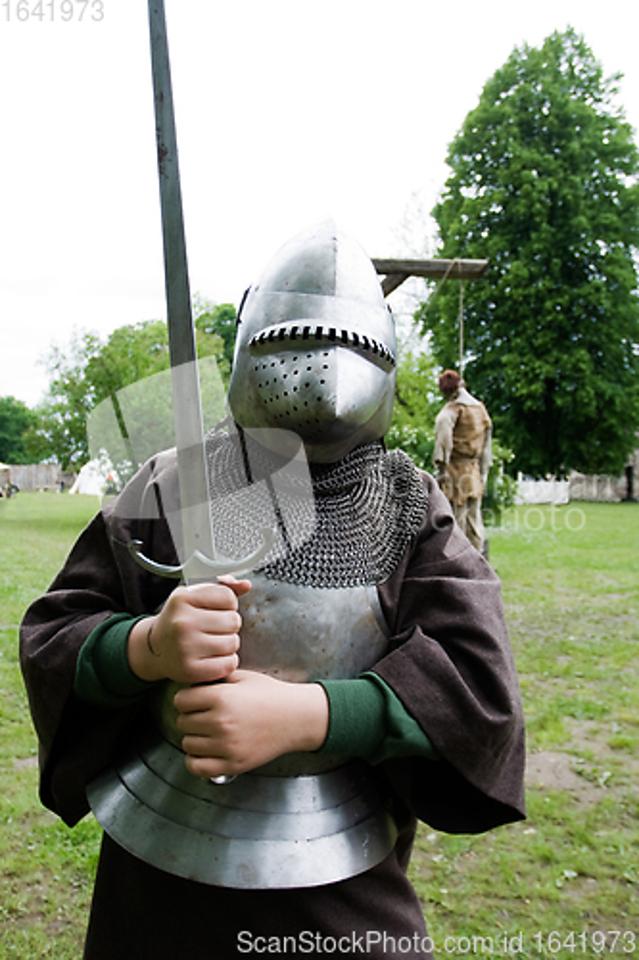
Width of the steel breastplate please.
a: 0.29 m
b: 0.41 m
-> b
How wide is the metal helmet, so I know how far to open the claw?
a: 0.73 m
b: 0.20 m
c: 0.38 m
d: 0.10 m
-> b
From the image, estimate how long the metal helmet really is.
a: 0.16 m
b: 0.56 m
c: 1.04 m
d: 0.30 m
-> d
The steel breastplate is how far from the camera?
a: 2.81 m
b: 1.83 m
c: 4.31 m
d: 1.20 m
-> d
